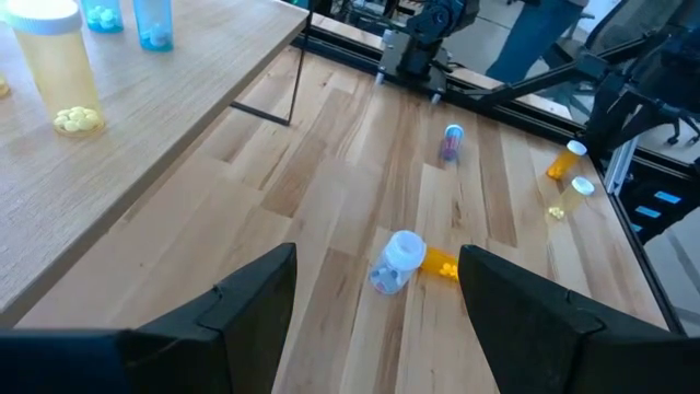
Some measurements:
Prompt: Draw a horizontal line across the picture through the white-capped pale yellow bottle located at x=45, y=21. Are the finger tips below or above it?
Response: below

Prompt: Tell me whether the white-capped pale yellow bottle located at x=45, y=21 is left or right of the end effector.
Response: left

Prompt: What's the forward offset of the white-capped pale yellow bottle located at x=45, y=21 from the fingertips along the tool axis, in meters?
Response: 0.066 m

